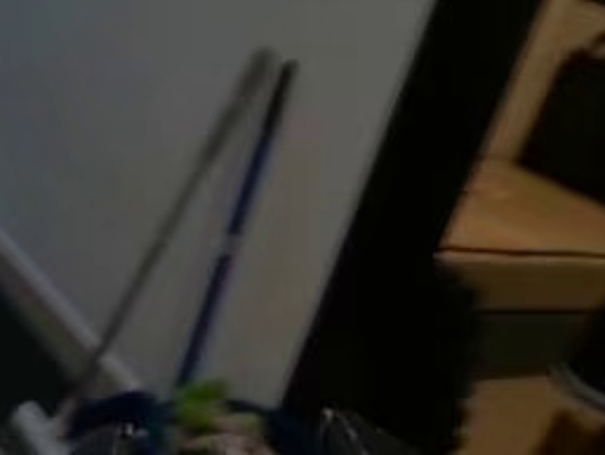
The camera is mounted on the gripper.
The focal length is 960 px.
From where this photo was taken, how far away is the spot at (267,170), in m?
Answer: About 1.487 m
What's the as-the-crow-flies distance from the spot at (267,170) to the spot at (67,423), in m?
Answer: About 0.520 m
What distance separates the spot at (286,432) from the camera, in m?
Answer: About 1.400 m
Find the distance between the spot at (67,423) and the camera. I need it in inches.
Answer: About 59.6 in
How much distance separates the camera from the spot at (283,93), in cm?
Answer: About 146.4 cm
